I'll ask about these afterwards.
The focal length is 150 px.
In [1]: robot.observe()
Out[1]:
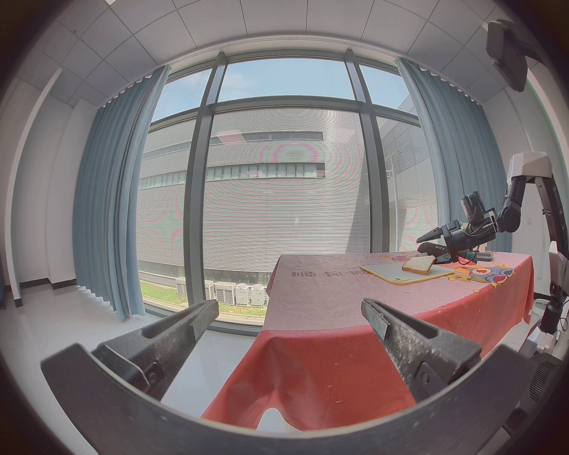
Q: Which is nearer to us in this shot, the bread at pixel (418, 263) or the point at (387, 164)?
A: The bread at pixel (418, 263)
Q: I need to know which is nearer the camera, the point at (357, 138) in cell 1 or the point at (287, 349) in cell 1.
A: The point at (287, 349) in cell 1
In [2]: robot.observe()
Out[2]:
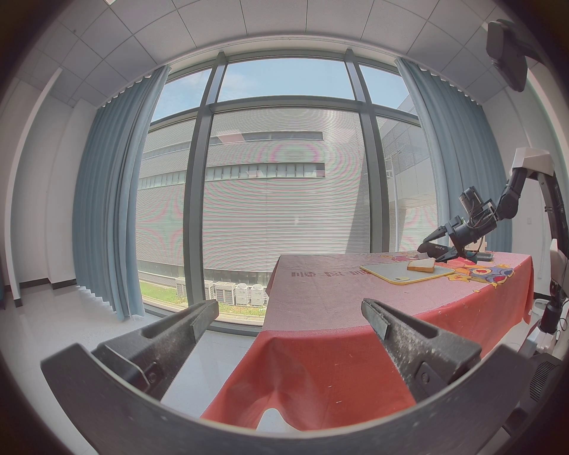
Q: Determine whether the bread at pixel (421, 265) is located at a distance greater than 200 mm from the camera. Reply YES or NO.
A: YES
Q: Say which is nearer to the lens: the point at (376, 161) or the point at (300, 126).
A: The point at (376, 161)
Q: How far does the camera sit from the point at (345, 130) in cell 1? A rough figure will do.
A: Approx. 1175 mm
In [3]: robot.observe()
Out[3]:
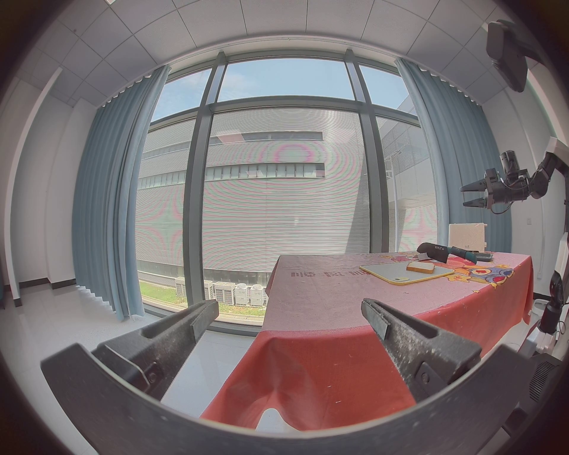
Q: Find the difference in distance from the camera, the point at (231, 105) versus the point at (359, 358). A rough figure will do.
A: Approx. 1021 mm
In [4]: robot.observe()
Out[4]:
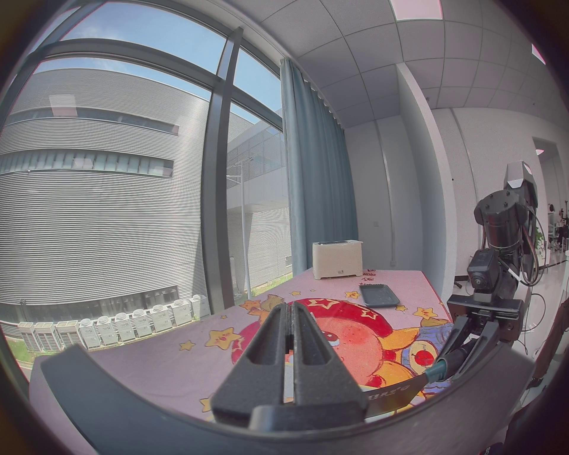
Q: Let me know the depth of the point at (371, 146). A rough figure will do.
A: Approx. 2669 mm
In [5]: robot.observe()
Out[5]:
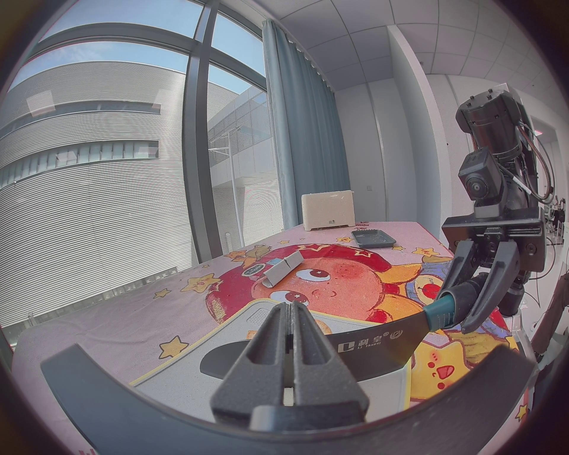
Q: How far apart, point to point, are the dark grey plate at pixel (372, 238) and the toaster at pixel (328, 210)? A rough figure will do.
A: Approx. 259 mm
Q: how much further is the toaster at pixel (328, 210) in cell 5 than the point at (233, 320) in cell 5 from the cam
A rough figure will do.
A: Approx. 487 mm
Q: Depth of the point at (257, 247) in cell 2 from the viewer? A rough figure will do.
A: Approx. 1201 mm
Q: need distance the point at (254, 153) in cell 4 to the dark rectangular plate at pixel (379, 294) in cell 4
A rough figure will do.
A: Approx. 1175 mm
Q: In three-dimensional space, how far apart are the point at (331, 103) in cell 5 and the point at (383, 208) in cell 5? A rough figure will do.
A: Approx. 2207 mm
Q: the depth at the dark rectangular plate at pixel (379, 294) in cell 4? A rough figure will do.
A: Approx. 443 mm
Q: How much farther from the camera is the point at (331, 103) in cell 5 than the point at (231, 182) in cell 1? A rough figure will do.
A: 1078 mm
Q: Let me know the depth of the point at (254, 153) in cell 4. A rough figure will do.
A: Approx. 1110 mm
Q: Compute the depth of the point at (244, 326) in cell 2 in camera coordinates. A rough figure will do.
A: Approx. 1107 mm
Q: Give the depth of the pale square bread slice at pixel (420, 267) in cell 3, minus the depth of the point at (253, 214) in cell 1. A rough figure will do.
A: -861 mm
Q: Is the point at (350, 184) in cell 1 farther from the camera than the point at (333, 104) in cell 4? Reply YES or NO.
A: NO
